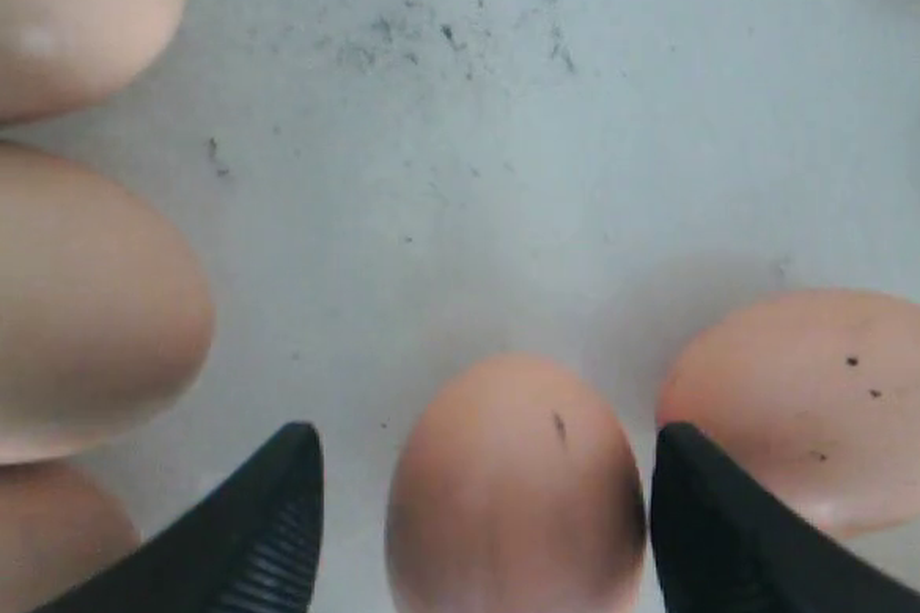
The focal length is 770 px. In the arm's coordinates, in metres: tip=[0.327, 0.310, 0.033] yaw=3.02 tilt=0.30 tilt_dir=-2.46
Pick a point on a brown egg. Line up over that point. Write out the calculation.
Brown egg: pixel (515, 543)
Spot straight below the gripper: (497, 474)
Gap right in the image ≈ -0.002 m
Gap up in the image ≈ -0.002 m
Image right, in the arm's axes = (cos(yaw), sin(yaw)) = (cos(3.02), sin(3.02)) = (-0.993, 0.121)
Image up, in the arm's axes = (-sin(yaw), cos(yaw)) = (-0.121, -0.993)
Move = gap right × image right + gap up × image up = -0.002 × (-0.993, 0.121) + (-0.002) × (-0.121, -0.993) = (0.002, 0.002) m
New position = tip + move = (0.327, 0.310) + (0.002, 0.002) = (0.329, 0.312) m
Distance to move = √(0.002² + 0.002²) = 0.003 m
Already lined up (within 0.02 m)? 0.003 < 0.02, so yes
